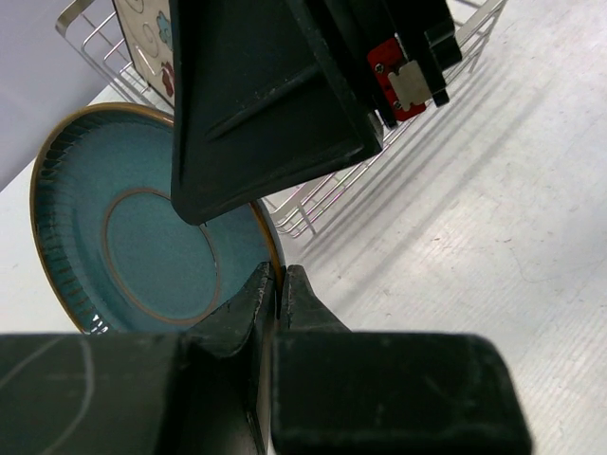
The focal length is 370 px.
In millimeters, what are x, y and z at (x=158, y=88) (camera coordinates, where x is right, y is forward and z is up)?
(-166, 445, 172)

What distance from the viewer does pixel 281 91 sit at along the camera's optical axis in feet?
0.323

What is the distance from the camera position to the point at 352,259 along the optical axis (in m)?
0.351

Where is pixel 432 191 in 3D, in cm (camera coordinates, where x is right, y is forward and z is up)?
(12.9, 35.2, 3.8)

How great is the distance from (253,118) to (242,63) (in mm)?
15

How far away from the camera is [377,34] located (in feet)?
0.280

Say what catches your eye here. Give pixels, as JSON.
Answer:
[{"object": "wire rack", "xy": [322, 194]}]

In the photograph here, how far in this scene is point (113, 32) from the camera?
0.501m

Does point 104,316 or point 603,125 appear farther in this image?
point 603,125

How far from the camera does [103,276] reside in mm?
207

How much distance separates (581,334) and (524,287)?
49 millimetres

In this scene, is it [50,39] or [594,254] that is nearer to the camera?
[594,254]

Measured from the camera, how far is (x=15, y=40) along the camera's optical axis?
1.482 feet

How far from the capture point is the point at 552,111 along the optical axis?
346 millimetres

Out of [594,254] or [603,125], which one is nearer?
[594,254]

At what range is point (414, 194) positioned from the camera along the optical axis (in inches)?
14.01

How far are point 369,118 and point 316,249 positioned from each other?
0.919 feet

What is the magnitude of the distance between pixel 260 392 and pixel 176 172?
7.8cm
